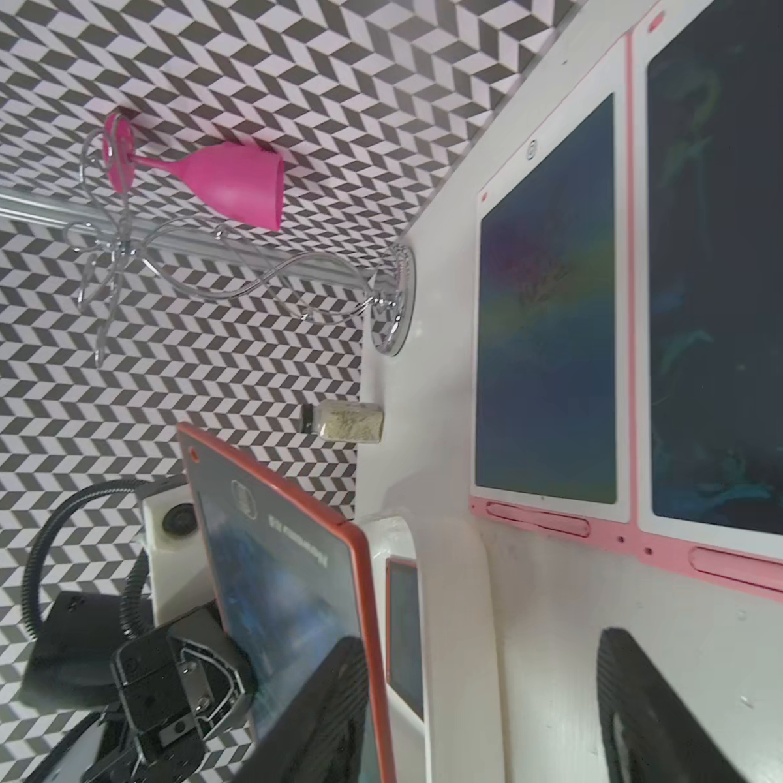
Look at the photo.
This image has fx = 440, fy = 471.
the tablet at column 550, row 466 left-right offset relative to the gripper: 7.0 centimetres right
remaining end effector advance to the tablet at column 550, row 466: 17.9 centimetres
